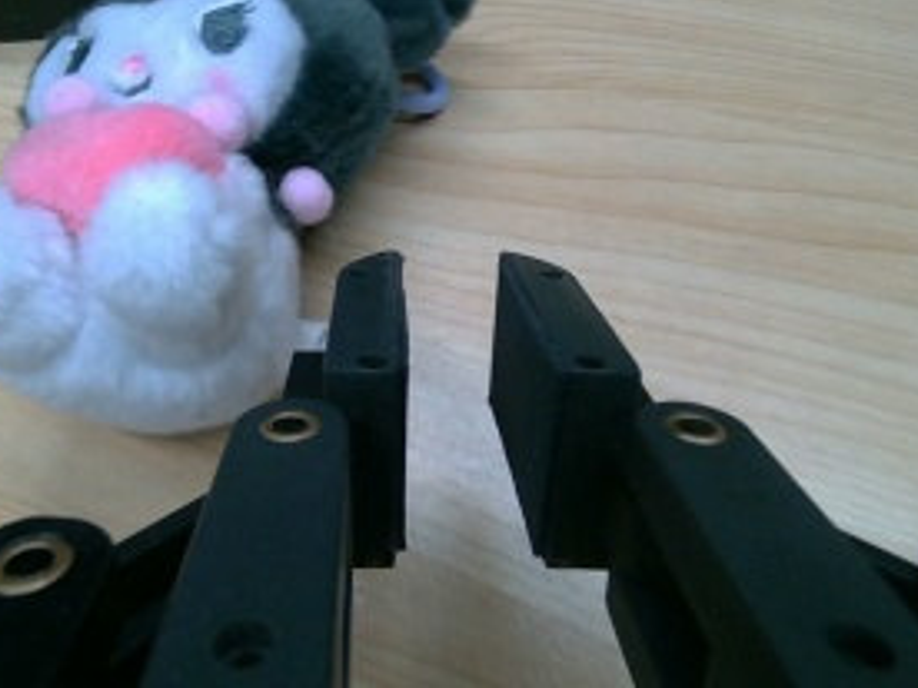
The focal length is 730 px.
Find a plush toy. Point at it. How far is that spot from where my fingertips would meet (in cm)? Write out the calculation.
Where the fingertips would meet: pixel (445, 331), depth ≈ 11.2 cm
Plush toy: pixel (224, 84), depth ≈ 12.2 cm
Forward = object depth − fingertip depth = 12.2 − 11.2 = 1.0 cm
Right of the fingertips ≈ -3.6 cm
Down from the fingertips ≈ -4.1 cm
Distance = √(forward² + right² + down²) = √(1.0² + (-3.6)² + (-4.1)²) = 5.5 cm
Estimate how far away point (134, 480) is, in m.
0.129
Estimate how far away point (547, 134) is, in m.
0.178
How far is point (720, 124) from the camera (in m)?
0.180
